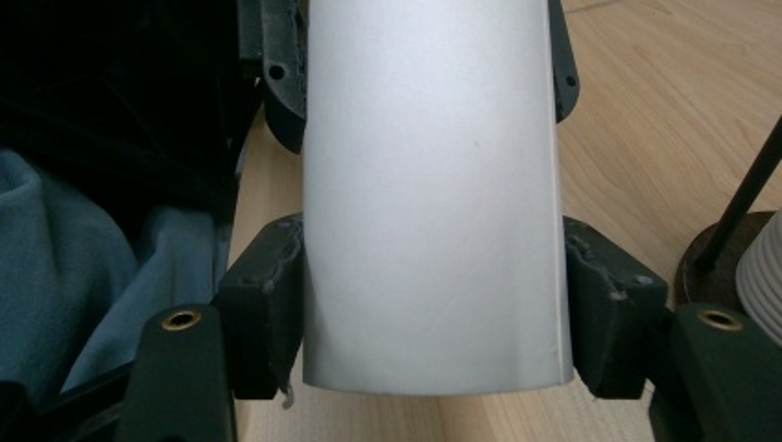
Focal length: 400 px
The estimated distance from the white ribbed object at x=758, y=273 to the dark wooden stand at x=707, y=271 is 2.4 cm.
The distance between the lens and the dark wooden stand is 18.8 cm.
